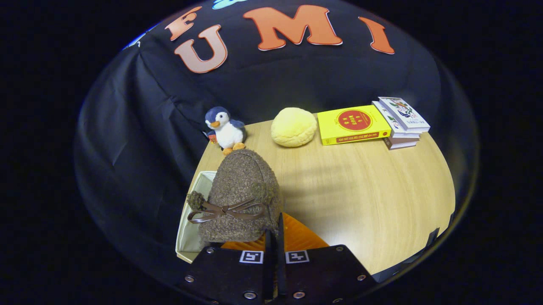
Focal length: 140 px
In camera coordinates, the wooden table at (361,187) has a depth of 0.354 meters.
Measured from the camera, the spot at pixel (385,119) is 0.409 meters away.
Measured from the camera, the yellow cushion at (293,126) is 0.450 meters away.
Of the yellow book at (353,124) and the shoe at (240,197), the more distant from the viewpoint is the yellow book.
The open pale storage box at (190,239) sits 0.241 meters from the camera.
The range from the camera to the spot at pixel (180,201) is 0.808 meters.
